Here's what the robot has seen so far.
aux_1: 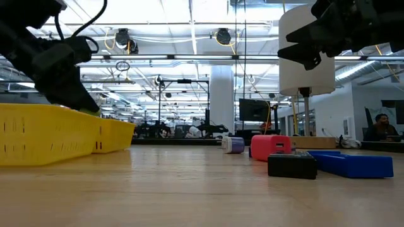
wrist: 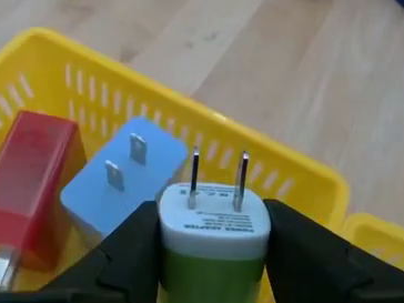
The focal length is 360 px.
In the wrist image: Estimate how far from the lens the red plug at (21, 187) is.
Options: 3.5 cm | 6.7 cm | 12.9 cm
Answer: 12.9 cm
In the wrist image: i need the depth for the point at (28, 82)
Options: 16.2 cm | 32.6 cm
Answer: 16.2 cm
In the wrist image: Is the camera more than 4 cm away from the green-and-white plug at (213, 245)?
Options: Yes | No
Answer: Yes
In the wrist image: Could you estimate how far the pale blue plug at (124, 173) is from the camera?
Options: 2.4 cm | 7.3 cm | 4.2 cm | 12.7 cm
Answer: 12.7 cm
